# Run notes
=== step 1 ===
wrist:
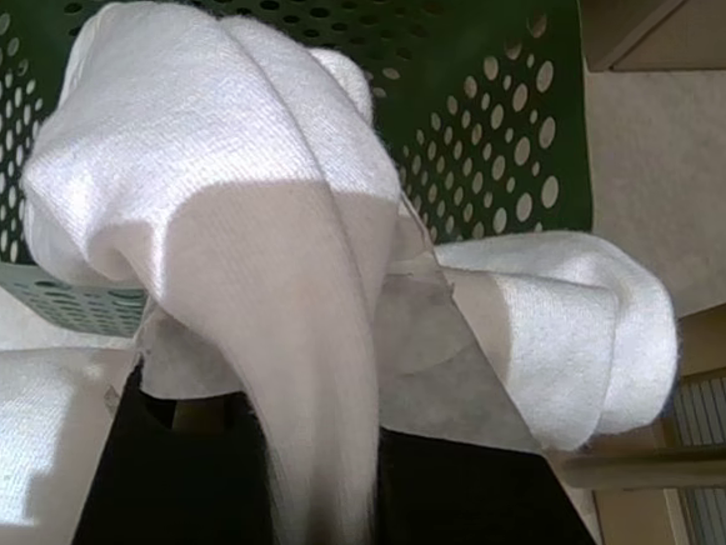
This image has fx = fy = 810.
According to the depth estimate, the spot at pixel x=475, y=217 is 24 in from the camera.
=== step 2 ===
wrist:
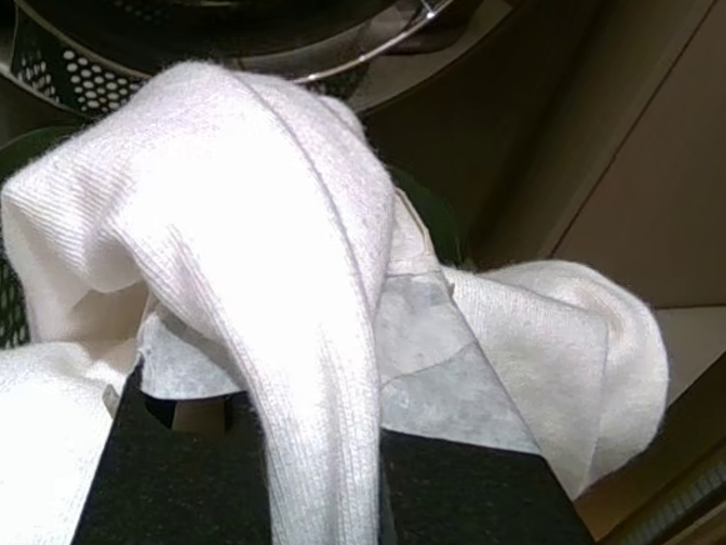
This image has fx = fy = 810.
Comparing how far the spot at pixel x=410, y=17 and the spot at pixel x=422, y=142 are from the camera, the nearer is the spot at pixel x=410, y=17.
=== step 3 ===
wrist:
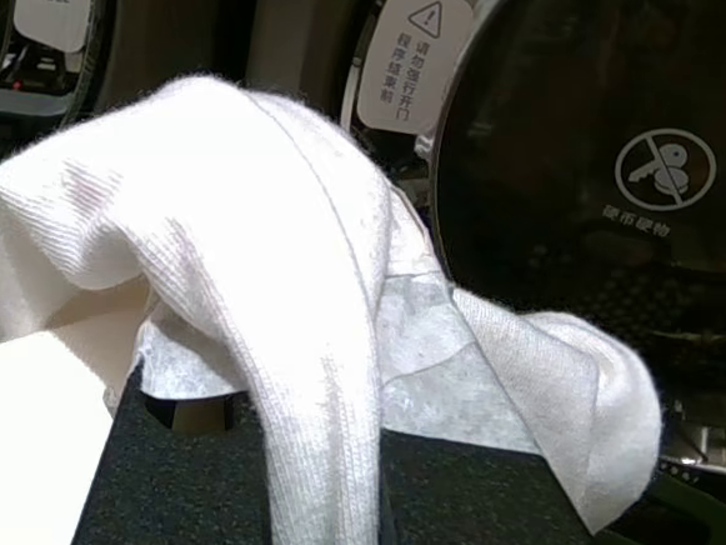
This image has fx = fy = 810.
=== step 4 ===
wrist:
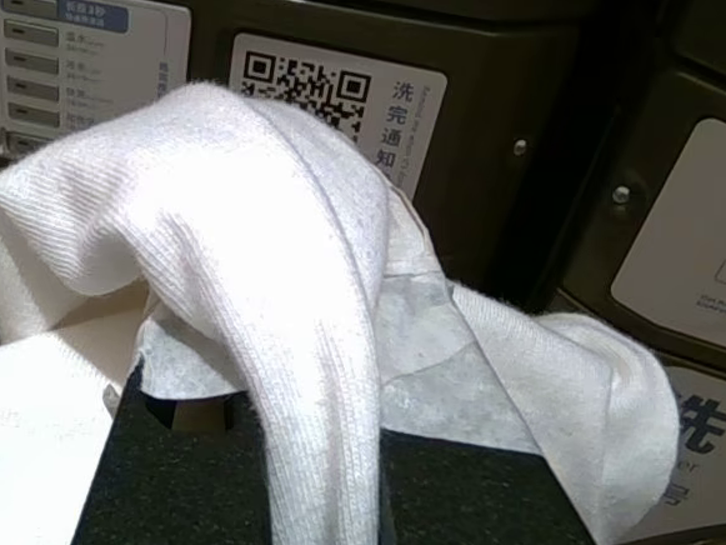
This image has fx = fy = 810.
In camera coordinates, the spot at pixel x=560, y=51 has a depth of 15 in.
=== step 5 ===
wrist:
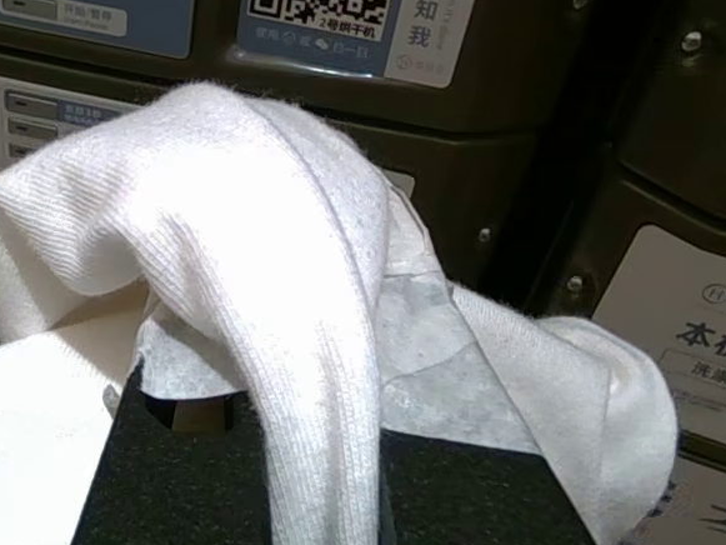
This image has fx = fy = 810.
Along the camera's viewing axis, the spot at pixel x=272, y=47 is 14 in out.
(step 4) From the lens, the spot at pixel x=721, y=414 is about 17 in away.
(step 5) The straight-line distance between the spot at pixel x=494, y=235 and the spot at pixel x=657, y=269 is 3 in.
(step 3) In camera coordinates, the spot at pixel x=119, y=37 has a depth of 21 in.
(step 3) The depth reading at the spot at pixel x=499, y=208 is 21 in.
